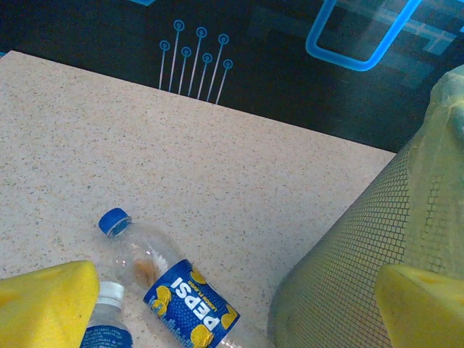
How big is the gap between the gripper tips and the blue-capped Pepsi bottle at 152,267?
(a) 43.4 cm
(b) 9.2 cm
(c) 4.3 cm
(d) 20.0 cm
-> d
Report the distance the blue label at 196,313 lies ahead of the fingertips along the gripper's heading.
(a) 9.7 cm
(b) 5.7 cm
(c) 3.3 cm
(d) 1.9 cm
-> a
left or right to line up w/ the white-capped bottle at 105,333?
(a) right
(b) left
-> b
Which direction and how far sideways to align the fingertips with the blue label at 196,313?
(a) 3.5 cm to the right
(b) 3.5 cm to the left
-> b
Which one, up or down in the camera frame, makes the tool point straight at the white-capped bottle at 105,333?
(a) down
(b) up
-> a
